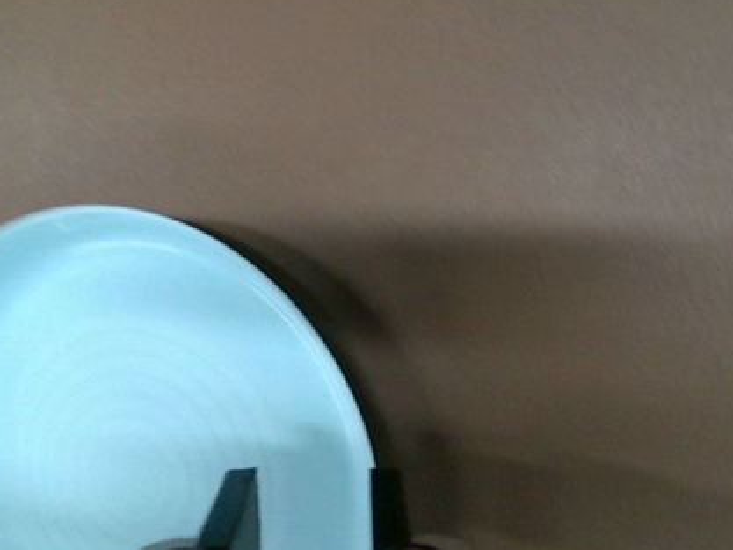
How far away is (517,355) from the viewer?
0.197 meters

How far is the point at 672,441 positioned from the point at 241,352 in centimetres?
12.8

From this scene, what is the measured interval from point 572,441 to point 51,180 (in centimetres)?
19.2

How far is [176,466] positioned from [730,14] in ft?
0.695

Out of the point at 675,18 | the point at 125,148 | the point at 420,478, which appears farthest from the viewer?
the point at 125,148

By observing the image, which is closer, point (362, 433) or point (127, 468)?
point (362, 433)

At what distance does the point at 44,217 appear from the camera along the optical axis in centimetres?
21.9

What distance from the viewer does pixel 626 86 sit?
0.605 feet

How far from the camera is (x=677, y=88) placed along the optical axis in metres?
0.181

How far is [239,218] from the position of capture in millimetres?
218

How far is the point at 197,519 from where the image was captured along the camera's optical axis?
0.225 meters

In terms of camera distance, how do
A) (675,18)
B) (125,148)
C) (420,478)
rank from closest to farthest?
(675,18) < (420,478) < (125,148)

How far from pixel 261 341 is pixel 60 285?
7.8 cm

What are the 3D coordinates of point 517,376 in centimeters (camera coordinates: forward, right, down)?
(19.7, 4.3, 2.9)

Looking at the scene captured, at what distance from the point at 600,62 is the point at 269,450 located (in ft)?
0.497

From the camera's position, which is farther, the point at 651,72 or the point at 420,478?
the point at 420,478

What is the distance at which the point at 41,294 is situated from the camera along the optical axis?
0.774 ft

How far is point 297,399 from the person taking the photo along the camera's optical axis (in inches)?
8.32

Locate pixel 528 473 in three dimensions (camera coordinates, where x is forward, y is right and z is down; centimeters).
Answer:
(19.8, 4.7, 5.7)

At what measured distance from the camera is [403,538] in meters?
0.129

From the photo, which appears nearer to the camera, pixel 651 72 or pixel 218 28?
pixel 651 72

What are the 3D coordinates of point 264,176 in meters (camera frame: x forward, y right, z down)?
(0.215, -0.032, -0.031)

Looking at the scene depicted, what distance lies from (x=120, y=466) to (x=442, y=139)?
0.153 metres
